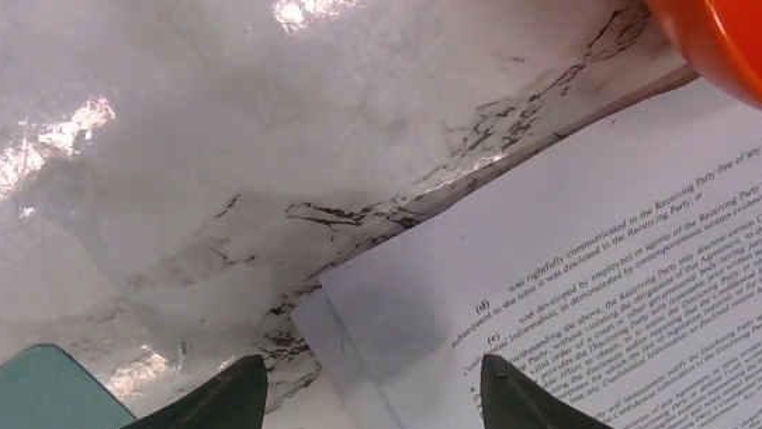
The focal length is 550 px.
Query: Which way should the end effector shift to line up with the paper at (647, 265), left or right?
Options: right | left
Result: right
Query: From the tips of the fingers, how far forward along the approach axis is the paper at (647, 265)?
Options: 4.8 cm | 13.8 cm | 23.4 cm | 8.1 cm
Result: 4.8 cm
